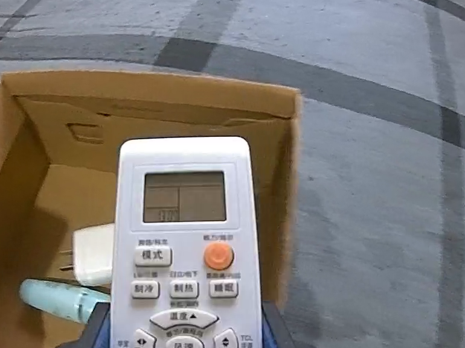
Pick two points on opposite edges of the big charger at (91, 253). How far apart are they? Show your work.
True size ~ 4.5 cm
Edge pixels: (90, 287), (93, 226)
Apparent size = sqrt((93 - 90)**2 + (287 - 226)**2) = 61 px
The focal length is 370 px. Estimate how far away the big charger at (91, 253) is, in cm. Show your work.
Distance = focal length * true size / apparent size = 370 * 4.5 / 61 = 27.3 cm
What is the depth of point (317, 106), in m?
0.34
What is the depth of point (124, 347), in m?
0.11
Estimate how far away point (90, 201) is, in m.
0.31
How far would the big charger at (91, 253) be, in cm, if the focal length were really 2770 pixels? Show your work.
Distance = focal length * true size / apparent size = 2770 * 4.5 / 61 = 204.3 cm
